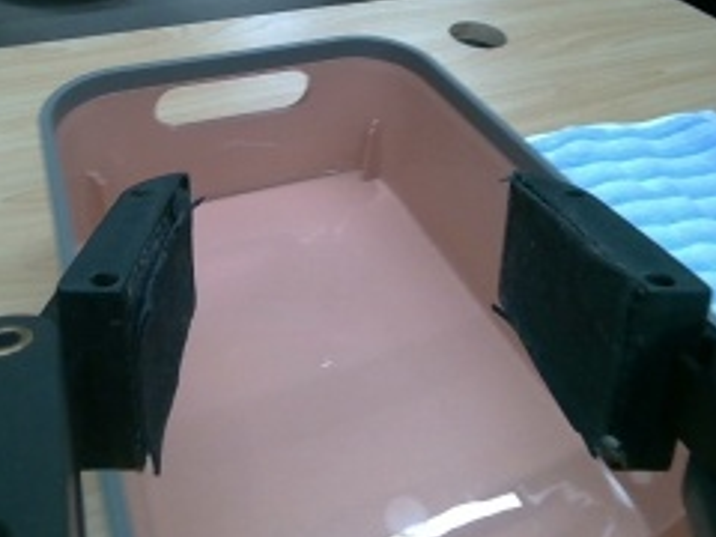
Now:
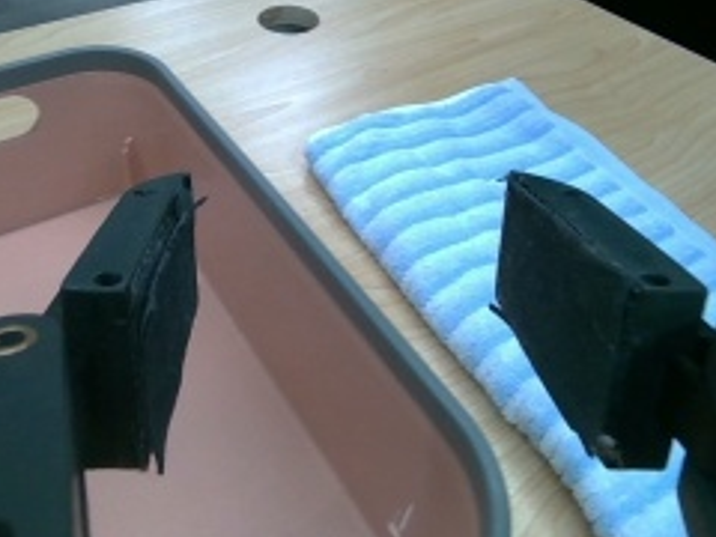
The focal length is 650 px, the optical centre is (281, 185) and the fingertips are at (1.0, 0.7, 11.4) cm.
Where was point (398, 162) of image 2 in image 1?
[607, 172]
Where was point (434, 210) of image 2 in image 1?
[646, 218]
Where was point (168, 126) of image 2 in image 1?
[422, 113]
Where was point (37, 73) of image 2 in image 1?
[316, 53]
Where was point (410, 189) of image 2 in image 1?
[622, 197]
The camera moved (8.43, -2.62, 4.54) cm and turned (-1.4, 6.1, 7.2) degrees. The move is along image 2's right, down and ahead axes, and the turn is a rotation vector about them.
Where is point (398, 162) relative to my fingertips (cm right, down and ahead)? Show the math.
Match in image 1: (607, 172)
Lens distortion: small
Without the rotation = (607, 172) rotated by (1.4, -6.1, -7.2) degrees = (520, 122)
Shift in x = 520 - 398 = 122 px
Pixels from centre = 520 - 281 = 239 px
Depth = (focal length * move right - pixels from centre * move ahead) / shift = (650 * 8.43 - 239 * 4.54) / 122 = (5479.5 - 1085.06) / 122 = 4394.44 / 122 = 36.0 cm
Right of the camera = (x - centre x) * depth / focal length = (398 - 281) * 36.0 / 650 = 6.5 cm
Down from the camera = (y - centre y) * depth / focal length = (162 - 185) * 36.0 / 650 = -1.3 cm
Offset = (right, down, depth) - fingertips = (6.5, -1.3, 36.0) - (1.0, 0.7, 11.4) = (5.5, -2.0, 24.6) cm
Between the fingers? no
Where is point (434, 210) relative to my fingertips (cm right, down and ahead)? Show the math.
Match in image 1: (646, 218)
Lens distortion: small
Without the rotation = (646, 218) rotated by (1.4, -6.1, -7.2) degrees = (560, 161)
Shift in x = 560 - 434 = 126 px
Pixels from centre = 560 - 281 = 279 px
Depth = (focal length * move right - pixels from centre * move ahead) / shift = (650 * 8.43 - 279 * 4.54) / 126 = (5479.5 - 1266.66) / 126 = 4212.84 / 126 = 33.4 cm
Right of the camera = (x - centre x) * depth / focal length = (434 - 281) * 33.4 / 650 = 7.9 cm
Down from the camera = (y - centre y) * depth / focal length = (210 - 185) * 33.4 / 650 = 1.3 cm
Offset = (right, down, depth) - fingertips = (7.9, 1.3, 33.4) - (1.0, 0.7, 11.4) = (6.9, 0.6, 22.0) cm
Between the fingers? no
